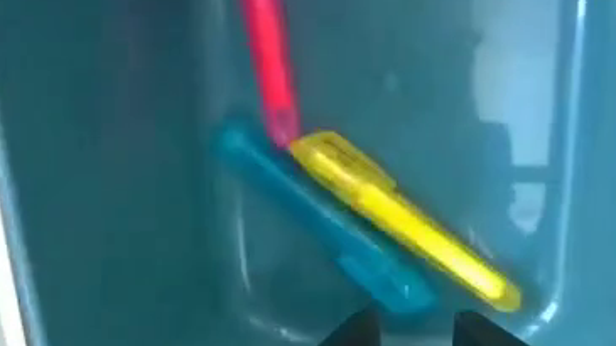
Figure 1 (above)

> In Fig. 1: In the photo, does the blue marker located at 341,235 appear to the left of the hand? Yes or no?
yes
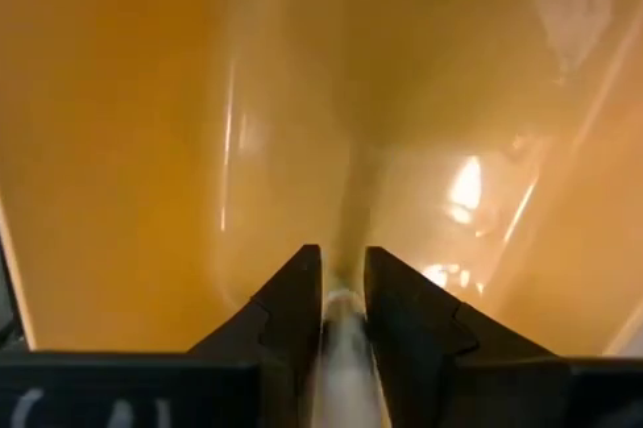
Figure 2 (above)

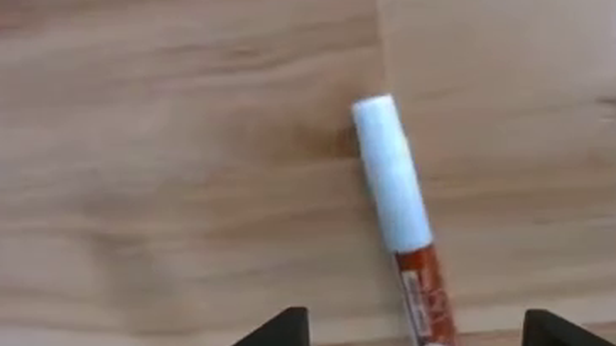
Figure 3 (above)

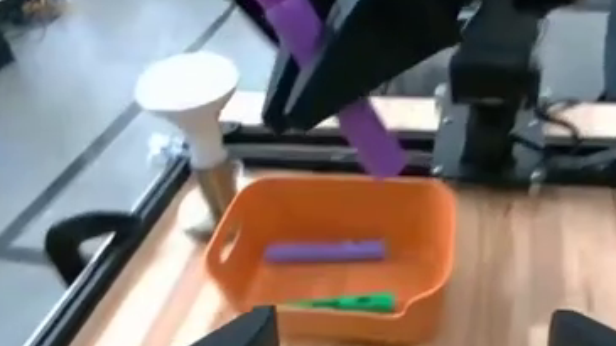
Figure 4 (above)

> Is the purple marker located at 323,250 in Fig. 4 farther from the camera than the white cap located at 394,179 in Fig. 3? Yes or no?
yes
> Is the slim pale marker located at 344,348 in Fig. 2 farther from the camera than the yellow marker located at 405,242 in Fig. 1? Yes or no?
no
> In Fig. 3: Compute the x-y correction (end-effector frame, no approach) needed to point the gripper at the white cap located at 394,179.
left by 0.006 metres, then up by 0.029 metres
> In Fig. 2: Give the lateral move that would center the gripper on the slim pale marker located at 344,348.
left by 0.002 metres
